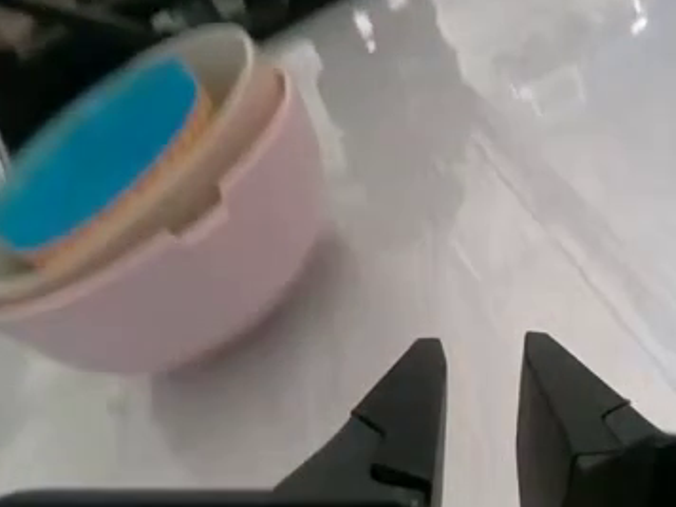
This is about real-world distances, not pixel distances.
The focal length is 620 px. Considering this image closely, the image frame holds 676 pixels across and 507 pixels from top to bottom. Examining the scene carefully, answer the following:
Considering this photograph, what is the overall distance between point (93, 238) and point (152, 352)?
64 mm

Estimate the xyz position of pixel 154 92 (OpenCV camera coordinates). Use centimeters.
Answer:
(-9.7, -8.6, 33.6)

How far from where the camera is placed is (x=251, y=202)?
10.23 inches

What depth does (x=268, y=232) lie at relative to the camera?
275 mm

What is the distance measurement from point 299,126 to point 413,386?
21.3cm

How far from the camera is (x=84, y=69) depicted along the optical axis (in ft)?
2.416

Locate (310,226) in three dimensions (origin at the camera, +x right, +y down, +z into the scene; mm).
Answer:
(-13, -13, 298)

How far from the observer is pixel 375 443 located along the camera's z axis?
0.227ft

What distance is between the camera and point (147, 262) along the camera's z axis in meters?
0.244

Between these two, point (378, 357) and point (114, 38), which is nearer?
point (378, 357)

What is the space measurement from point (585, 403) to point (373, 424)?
2.6 centimetres

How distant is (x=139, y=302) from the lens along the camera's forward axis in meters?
0.257

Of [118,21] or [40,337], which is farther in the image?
[118,21]

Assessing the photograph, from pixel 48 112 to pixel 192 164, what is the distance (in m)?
0.627

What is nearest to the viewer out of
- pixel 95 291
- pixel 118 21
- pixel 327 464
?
pixel 327 464

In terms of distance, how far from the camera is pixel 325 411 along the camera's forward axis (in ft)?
0.876

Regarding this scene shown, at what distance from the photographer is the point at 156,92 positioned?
1.095ft

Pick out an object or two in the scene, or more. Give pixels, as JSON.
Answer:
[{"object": "blue bowl", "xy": [95, 147]}]
